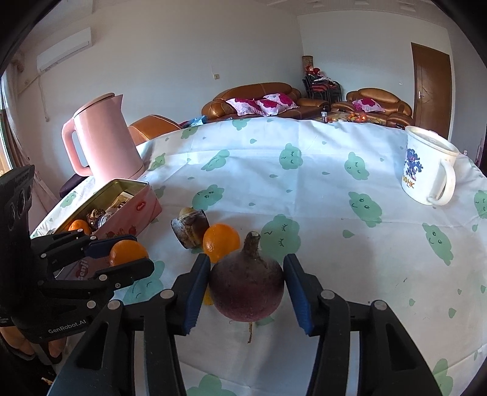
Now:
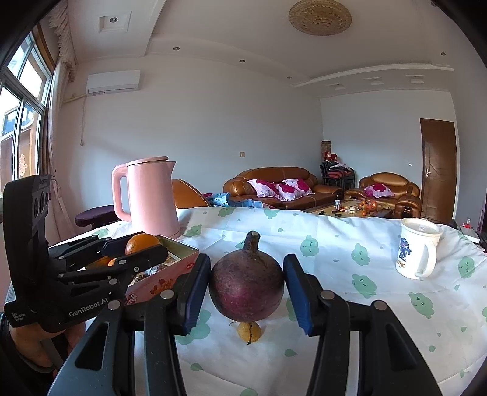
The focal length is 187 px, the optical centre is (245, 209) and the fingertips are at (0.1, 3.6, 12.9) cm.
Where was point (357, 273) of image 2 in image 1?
[355, 190]
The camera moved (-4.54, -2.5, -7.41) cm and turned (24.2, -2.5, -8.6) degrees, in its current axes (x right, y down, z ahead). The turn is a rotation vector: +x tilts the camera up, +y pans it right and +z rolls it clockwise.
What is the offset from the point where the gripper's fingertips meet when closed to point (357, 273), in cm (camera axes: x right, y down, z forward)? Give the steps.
In image 1: (355, 190)
Lens distortion: too large to triangulate
Estimated depth ≈ 28.4 cm
Right of the camera ≈ 20.5 cm
Down from the camera ≈ 11.6 cm
Offset = (right, down, depth) − fingertips = (20.5, 11.6, 28.4) − (0.1, 3.6, 12.9) = (20.4, 8.0, 15.5) cm
Would closing now pinch that exact spot? no
